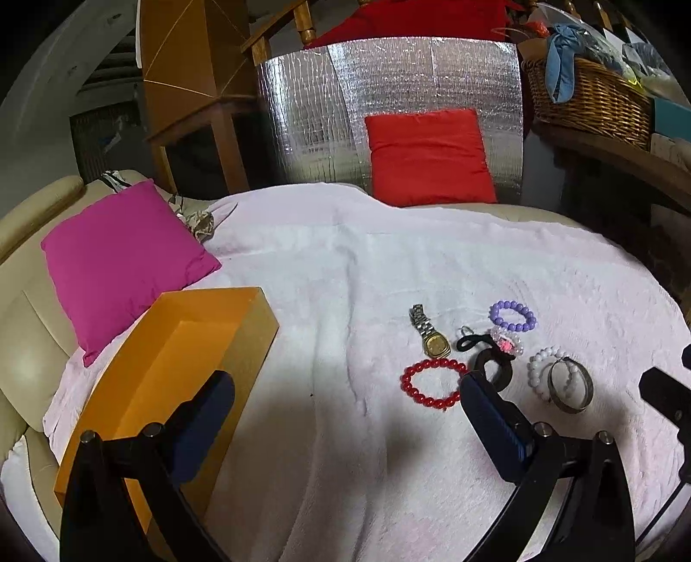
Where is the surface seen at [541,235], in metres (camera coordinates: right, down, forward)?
(0.389, -0.121, 0.411)

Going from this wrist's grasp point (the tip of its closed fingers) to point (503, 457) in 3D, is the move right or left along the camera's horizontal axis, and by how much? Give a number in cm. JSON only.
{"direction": "right", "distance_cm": 5.1}

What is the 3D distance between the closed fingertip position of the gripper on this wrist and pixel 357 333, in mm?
171

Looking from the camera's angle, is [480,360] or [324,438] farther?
[480,360]

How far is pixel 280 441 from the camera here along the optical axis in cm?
21.1

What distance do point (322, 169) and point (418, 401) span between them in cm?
99.6

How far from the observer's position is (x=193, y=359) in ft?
1.00

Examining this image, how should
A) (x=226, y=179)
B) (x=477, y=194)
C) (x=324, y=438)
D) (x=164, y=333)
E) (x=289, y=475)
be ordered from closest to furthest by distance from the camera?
(x=289, y=475), (x=324, y=438), (x=164, y=333), (x=477, y=194), (x=226, y=179)

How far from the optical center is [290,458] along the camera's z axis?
0.643 feet

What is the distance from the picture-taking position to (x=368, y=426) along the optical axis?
0.690 feet

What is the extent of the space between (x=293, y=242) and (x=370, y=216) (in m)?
0.18

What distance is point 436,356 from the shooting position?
10.00 inches

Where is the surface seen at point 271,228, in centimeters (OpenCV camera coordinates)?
(-17.4, -16.2, 59.8)

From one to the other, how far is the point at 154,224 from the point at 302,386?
52.1cm

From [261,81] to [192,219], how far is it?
68.1cm

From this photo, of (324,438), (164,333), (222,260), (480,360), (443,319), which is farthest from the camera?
(222,260)

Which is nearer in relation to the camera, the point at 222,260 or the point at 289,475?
the point at 289,475

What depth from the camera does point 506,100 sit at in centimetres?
62.4

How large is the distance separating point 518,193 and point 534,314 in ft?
2.83

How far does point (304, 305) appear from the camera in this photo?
1.200 ft

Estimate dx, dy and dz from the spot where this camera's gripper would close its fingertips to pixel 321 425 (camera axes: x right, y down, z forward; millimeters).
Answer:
(-21, 81, 89)

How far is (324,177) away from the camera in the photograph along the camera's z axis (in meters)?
1.01

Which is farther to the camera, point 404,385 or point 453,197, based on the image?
point 453,197

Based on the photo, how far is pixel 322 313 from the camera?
34.6 centimetres

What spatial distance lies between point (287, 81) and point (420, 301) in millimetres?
988

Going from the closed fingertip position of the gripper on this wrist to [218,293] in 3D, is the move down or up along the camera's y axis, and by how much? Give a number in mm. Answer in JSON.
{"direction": "up", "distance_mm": 39}

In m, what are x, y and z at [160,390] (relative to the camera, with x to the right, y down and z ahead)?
(-0.241, 0.121, 0.268)
